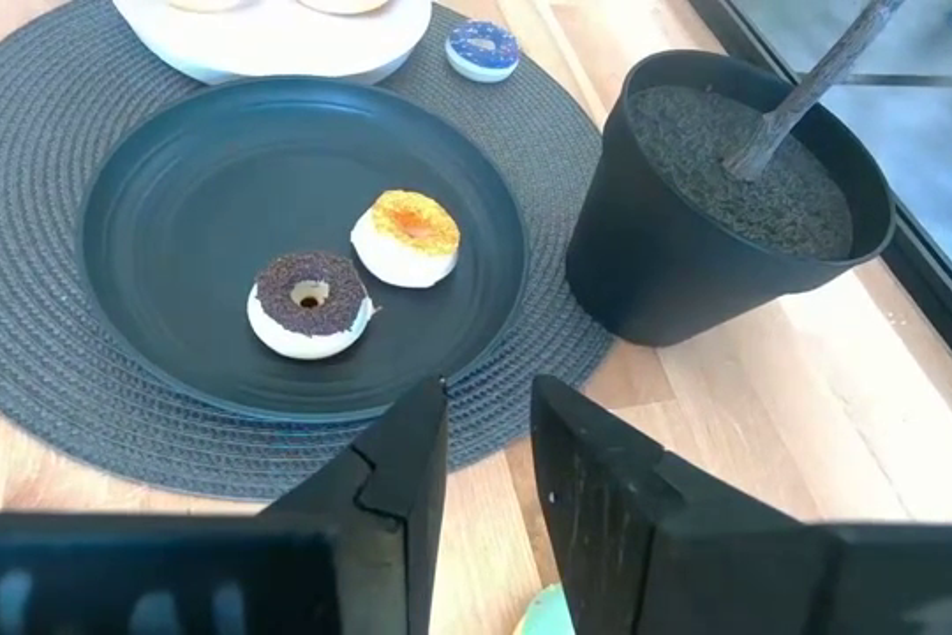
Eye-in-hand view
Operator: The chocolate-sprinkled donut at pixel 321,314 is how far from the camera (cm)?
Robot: roughly 23.6 cm
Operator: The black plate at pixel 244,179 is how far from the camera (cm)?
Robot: roughly 28.6 cm
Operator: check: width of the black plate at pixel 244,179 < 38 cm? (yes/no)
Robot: yes
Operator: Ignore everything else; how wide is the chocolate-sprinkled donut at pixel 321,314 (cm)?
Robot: roughly 4.4 cm
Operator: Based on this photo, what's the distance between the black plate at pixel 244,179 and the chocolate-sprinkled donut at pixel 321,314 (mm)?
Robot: roughly 99 mm
